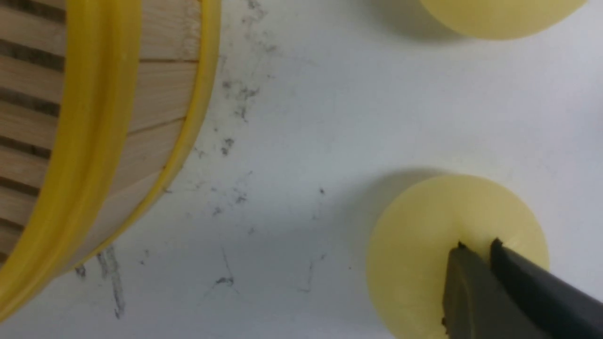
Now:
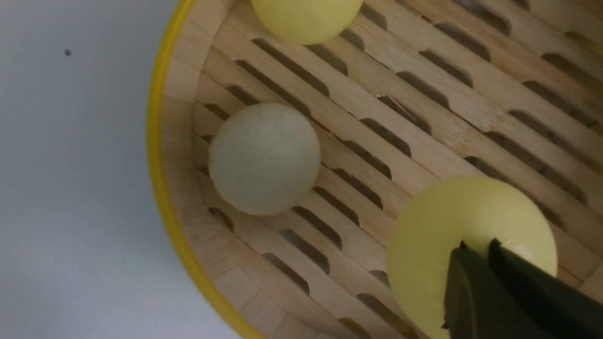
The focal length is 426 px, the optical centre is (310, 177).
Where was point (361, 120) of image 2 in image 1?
out of view
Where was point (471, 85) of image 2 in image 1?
out of view
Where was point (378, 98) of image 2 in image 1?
out of view
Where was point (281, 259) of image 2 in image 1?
out of view
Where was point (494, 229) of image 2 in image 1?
moved
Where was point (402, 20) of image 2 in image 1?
out of view
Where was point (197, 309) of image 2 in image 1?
out of view
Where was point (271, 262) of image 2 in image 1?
out of view
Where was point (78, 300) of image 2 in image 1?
out of view
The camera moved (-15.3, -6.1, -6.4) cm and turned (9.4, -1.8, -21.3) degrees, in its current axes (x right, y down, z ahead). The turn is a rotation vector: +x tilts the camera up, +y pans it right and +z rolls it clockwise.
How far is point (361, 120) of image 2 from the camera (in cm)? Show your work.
In image 1: out of view, so can't triangulate
Depth by eye ~ 21.0 cm
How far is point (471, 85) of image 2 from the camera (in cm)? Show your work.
In image 1: out of view, so can't triangulate
Depth by eye ~ 20.0 cm
